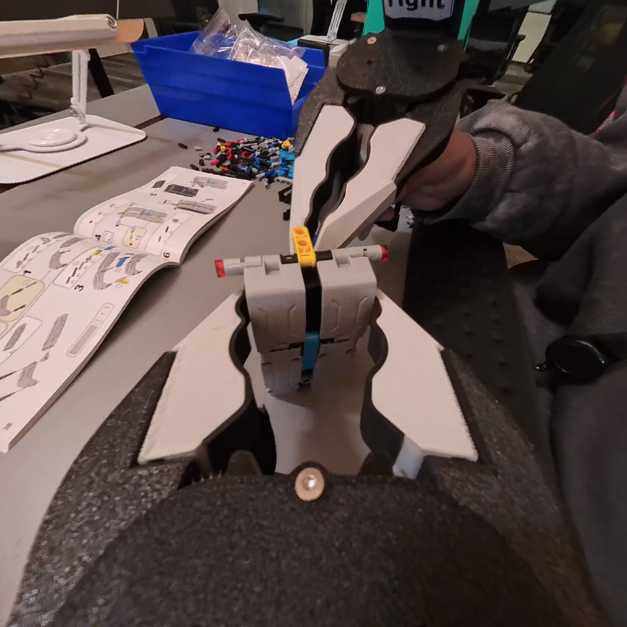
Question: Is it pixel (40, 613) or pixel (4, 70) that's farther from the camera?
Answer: Pixel (4, 70)

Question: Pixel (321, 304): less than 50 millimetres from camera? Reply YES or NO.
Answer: NO

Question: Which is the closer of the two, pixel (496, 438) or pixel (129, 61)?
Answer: Pixel (496, 438)

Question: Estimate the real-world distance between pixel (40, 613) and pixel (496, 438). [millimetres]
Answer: 90 millimetres

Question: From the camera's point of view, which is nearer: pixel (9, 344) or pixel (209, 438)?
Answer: Pixel (209, 438)

